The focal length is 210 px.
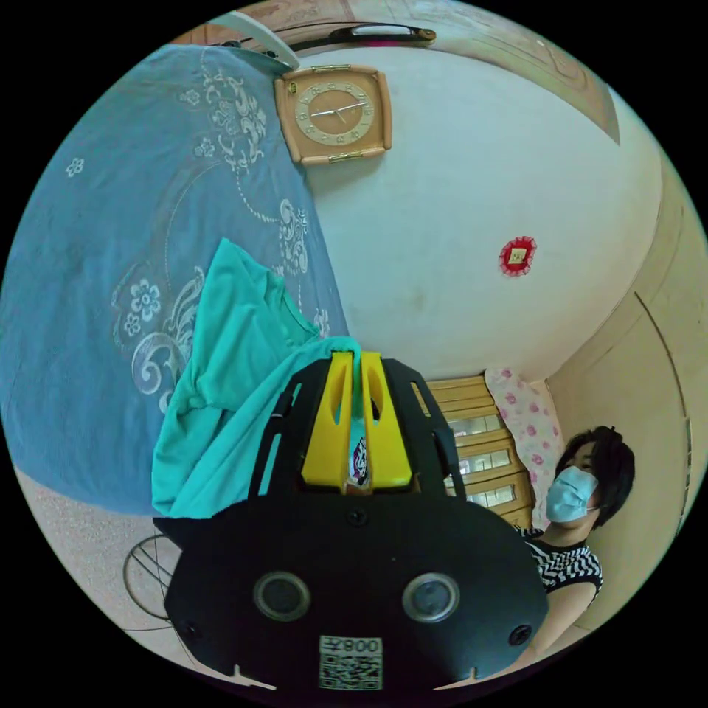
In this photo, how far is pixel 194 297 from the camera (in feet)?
0.73

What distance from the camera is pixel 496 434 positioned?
1905 mm

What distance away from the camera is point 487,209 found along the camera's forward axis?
78.1 centimetres

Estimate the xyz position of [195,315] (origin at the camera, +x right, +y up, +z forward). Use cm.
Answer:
(-21.9, 6.0, 22.4)

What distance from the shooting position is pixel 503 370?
219.3cm

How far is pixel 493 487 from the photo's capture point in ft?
5.46

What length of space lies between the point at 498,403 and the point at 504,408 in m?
0.09

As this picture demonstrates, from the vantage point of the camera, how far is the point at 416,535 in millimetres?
42

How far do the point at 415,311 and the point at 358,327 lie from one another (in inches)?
18.10

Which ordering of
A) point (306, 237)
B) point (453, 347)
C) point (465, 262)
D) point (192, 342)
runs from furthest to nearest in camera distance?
1. point (453, 347)
2. point (465, 262)
3. point (306, 237)
4. point (192, 342)

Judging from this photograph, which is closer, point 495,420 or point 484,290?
point 484,290

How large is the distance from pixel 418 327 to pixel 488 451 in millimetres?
1583

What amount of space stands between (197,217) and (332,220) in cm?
84.4

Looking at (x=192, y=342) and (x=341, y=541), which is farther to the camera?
(x=192, y=342)

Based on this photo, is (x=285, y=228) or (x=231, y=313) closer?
(x=231, y=313)

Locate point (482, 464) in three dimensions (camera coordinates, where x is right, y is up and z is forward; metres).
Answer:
(1.334, -1.111, 1.810)

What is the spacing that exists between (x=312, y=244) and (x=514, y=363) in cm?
253.3

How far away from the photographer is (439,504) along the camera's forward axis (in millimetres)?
49

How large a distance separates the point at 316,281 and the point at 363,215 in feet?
1.41

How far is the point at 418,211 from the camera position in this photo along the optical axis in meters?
0.84

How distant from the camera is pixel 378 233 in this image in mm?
957

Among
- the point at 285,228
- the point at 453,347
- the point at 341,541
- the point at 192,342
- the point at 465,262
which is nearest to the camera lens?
the point at 341,541

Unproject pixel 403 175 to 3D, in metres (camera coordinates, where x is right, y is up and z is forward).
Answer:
(0.202, 0.824, 0.696)
